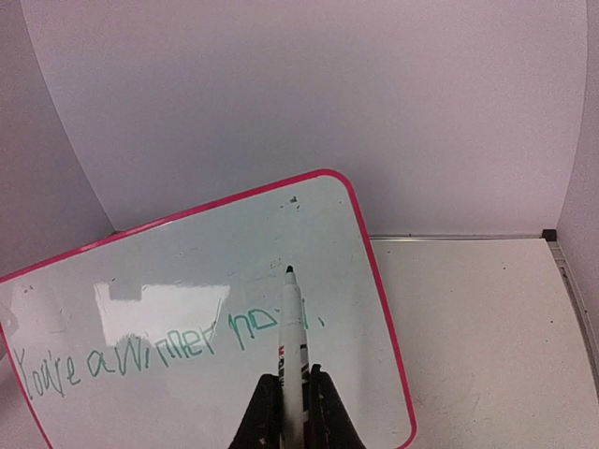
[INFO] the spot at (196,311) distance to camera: 252 mm
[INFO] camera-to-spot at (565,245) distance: 443 mm
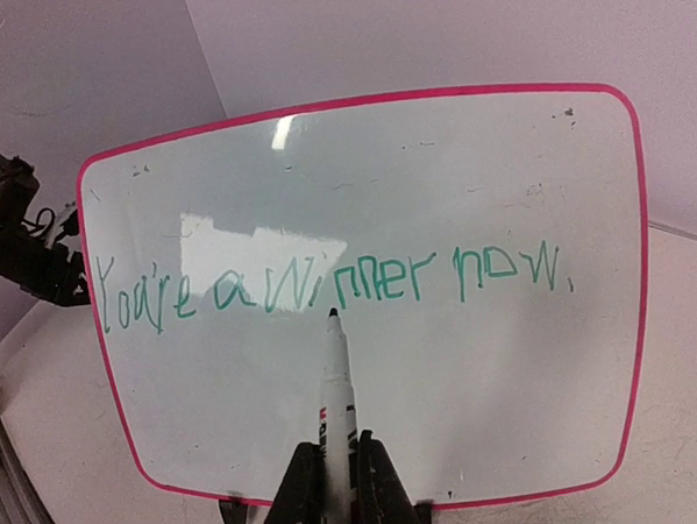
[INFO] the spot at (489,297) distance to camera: 219 mm
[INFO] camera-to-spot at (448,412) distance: 238 mm
